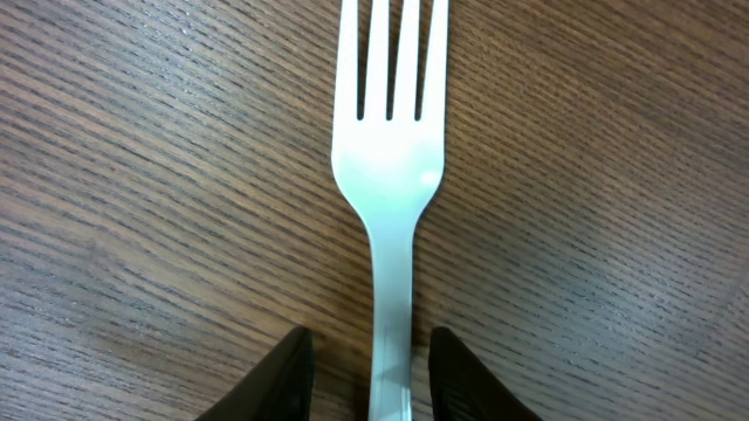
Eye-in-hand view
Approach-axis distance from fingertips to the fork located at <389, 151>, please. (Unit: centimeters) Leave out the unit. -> 2
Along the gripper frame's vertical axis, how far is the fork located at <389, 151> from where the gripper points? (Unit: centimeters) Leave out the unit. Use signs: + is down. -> -4
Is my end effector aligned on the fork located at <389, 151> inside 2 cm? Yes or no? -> No.
